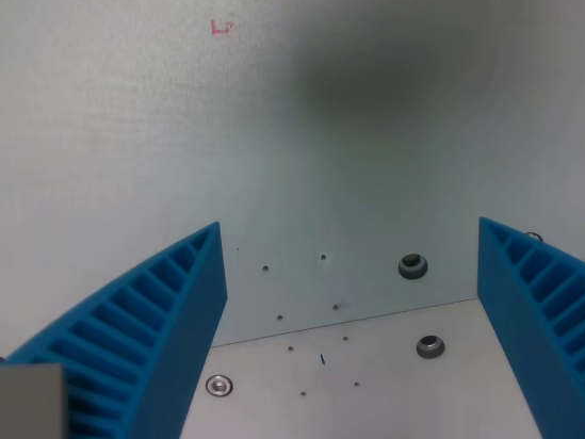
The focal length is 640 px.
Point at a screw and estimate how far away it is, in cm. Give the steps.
Location: (218, 386)
Edge pixels: (206, 385), (232, 385)
Size in pixels = 232 − 206 = 26 px
True size ≈ 1.8 cm
Distance from the camera = focal length × true size ÷ size in pixels = 640 × 1.8 ÷ 26 = 44.3 cm
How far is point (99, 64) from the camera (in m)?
0.35
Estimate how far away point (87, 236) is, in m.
0.39
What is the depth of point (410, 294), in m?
0.41
